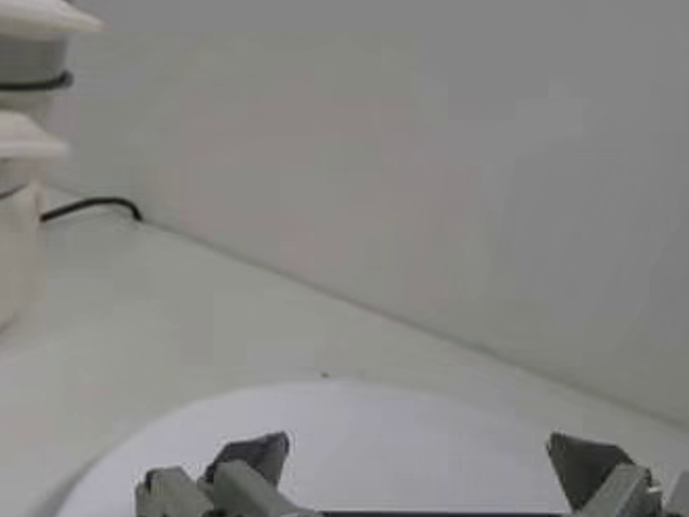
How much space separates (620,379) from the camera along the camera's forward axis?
54.9 cm

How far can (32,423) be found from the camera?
34.9cm

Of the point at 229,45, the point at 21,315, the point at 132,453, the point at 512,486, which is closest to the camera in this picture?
the point at 132,453

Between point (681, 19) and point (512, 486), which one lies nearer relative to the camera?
point (512, 486)

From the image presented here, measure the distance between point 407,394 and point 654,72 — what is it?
0.305 m

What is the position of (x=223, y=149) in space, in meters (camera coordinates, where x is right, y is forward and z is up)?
(-0.111, 0.649, 0.100)

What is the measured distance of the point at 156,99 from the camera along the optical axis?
667mm

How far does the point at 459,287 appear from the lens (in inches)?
23.10

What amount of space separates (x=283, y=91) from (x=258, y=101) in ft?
0.088

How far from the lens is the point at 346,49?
1.923ft

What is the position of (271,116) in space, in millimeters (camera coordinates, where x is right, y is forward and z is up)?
(-64, 624, 127)

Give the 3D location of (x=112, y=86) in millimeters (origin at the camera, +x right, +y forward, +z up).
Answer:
(-223, 682, 165)

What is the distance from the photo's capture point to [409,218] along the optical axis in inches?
23.30

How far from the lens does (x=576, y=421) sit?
505mm

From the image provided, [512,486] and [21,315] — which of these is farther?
[21,315]

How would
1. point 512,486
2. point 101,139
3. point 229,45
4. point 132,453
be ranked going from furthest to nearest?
point 101,139
point 229,45
point 512,486
point 132,453

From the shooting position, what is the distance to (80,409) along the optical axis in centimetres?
37.2

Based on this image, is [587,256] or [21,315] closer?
[21,315]

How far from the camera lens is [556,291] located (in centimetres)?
55.6

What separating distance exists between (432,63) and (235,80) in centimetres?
18.3

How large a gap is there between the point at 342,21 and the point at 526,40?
156 mm

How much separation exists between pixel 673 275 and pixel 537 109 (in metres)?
0.168

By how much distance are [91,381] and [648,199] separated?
413 millimetres
